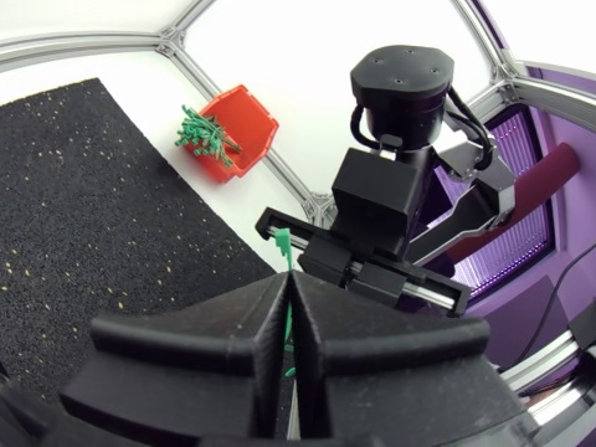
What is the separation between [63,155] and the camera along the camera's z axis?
0.257 metres

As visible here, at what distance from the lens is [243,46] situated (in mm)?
650

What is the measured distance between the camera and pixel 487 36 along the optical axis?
52.8 centimetres

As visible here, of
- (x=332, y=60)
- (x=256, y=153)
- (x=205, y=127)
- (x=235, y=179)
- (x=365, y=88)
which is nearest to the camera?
(x=365, y=88)

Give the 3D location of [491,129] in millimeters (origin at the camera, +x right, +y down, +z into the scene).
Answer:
(1807, -828, 2065)

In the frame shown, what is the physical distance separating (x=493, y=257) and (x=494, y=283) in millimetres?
504

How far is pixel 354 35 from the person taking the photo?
0.611m

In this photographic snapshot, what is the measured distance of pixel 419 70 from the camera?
0.157 meters

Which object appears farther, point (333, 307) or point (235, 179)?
point (235, 179)

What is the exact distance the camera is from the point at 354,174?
0.142 m

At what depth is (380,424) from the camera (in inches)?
1.26

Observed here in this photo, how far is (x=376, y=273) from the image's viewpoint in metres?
0.168

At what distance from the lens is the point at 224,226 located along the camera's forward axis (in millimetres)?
475

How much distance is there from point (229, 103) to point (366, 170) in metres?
0.597

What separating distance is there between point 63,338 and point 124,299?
0.089m

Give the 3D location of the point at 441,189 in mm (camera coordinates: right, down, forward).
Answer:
(1055, -235, 1872)

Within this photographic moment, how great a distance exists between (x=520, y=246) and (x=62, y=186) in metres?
4.094

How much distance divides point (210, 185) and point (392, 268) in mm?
431

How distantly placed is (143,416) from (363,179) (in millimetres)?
133

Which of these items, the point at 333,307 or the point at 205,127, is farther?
the point at 205,127

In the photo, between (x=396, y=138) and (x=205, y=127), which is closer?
(x=396, y=138)

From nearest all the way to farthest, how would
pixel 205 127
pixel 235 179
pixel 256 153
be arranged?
pixel 205 127, pixel 256 153, pixel 235 179

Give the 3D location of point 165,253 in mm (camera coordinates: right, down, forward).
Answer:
(-173, 42, 341)
